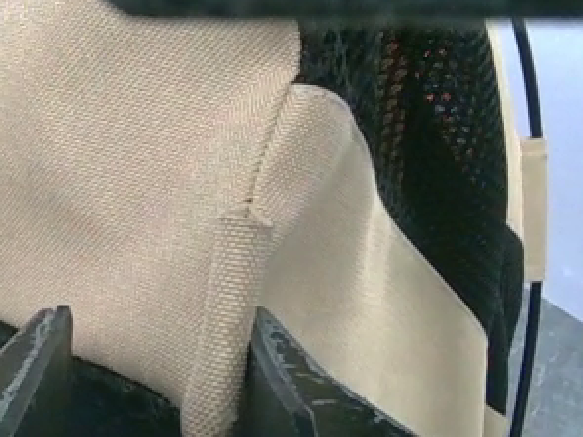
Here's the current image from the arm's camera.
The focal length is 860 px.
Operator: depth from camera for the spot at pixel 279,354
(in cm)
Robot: 11.8
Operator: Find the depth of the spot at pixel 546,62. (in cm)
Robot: 75.2
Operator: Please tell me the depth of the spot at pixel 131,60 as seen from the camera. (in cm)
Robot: 15.5
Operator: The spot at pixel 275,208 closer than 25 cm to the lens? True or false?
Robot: True.
